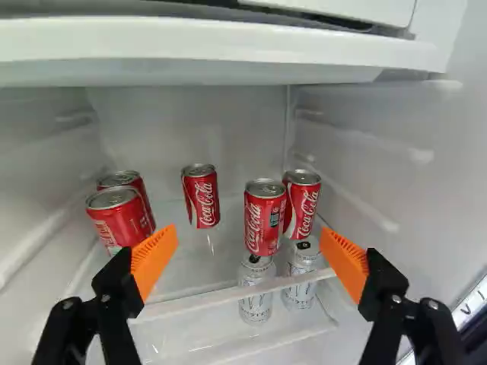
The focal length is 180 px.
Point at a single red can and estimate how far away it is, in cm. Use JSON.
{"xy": [202, 200], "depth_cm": 29.4}
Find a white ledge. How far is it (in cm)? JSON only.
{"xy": [227, 49], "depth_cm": 9.5}
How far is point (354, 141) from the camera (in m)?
0.247
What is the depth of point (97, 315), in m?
0.092
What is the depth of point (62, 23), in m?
0.076
